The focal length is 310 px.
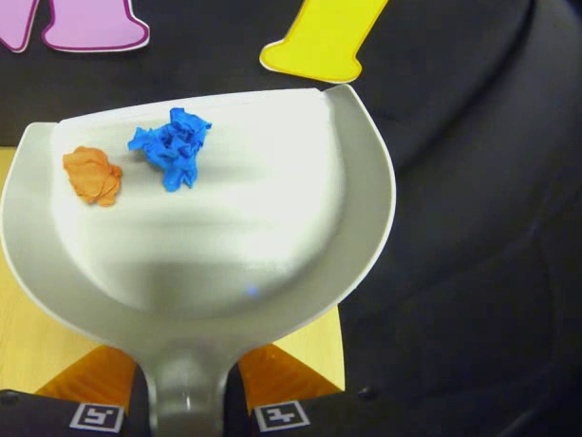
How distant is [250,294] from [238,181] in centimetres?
6.7

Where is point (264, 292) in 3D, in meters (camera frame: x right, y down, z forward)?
(-0.011, 0.040, 0.144)

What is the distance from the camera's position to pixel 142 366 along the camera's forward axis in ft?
0.30

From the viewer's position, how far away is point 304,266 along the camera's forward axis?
0.15 meters

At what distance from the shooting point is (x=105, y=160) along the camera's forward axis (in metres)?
0.15

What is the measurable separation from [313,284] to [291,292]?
0.040ft

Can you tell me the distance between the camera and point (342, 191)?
161mm

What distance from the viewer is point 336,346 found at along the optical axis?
45.2 centimetres

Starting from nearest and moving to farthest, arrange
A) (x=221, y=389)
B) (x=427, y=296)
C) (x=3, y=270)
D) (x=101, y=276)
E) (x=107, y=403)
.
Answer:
1. (x=107, y=403)
2. (x=221, y=389)
3. (x=101, y=276)
4. (x=3, y=270)
5. (x=427, y=296)

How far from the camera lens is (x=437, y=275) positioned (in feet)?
2.12

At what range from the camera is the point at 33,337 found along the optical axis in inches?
10.65

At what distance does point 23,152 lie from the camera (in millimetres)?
122

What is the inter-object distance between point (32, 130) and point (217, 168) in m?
0.12

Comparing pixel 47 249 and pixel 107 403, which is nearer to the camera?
pixel 107 403

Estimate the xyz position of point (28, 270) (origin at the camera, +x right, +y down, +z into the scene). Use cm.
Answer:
(-11.6, 3.1, 9.9)

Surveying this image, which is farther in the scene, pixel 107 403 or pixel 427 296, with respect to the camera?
pixel 427 296

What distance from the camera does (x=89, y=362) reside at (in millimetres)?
86

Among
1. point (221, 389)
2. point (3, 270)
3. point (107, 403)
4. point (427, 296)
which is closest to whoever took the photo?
point (107, 403)

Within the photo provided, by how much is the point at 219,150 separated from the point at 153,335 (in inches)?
4.61

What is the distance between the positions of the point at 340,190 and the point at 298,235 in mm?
35

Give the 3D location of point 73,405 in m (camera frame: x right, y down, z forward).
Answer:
(-0.053, 0.064, 0.054)

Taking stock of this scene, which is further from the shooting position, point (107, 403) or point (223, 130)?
point (223, 130)
